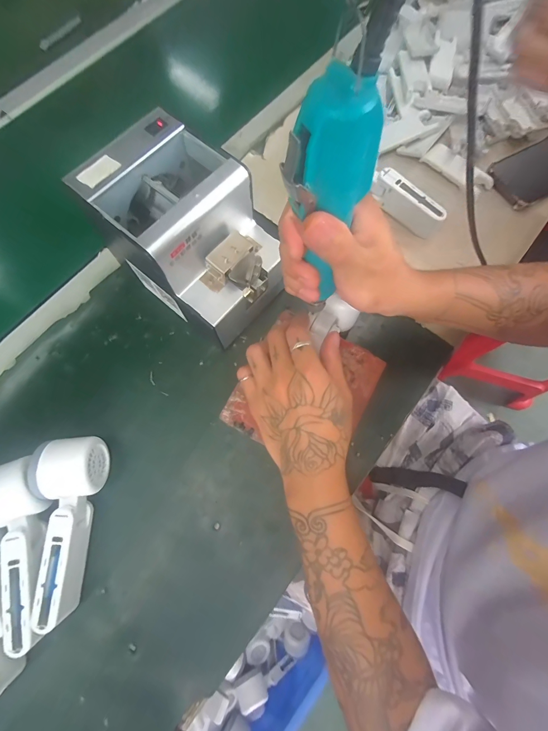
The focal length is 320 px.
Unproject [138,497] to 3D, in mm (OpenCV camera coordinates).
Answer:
(-144, 141, 338)

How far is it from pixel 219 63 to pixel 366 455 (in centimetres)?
106.3

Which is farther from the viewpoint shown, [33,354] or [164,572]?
[33,354]

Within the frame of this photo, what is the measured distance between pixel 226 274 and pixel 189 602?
0.33 m

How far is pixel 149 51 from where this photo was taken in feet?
2.30

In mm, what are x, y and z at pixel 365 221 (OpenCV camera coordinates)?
(65, -101, 223)

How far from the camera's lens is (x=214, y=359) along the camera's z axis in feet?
1.28

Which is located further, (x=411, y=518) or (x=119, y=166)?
(x=411, y=518)

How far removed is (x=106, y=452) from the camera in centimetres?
34.4

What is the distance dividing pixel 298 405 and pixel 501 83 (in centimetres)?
61.8

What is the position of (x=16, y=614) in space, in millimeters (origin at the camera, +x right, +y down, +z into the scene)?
(-229, 221, 282)

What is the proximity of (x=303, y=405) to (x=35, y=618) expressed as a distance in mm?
301

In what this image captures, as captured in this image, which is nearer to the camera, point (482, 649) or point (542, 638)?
point (542, 638)

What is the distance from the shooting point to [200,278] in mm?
333

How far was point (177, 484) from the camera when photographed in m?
0.34

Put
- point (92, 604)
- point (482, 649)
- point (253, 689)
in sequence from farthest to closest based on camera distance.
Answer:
point (253, 689) → point (92, 604) → point (482, 649)

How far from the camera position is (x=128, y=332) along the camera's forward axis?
1.312 feet

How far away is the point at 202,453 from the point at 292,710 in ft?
2.25

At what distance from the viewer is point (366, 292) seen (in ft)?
0.79

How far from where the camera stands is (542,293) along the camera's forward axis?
291 mm

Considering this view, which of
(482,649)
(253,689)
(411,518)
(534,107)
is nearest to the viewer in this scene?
(482,649)

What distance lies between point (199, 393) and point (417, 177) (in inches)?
17.53

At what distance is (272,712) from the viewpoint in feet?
2.23
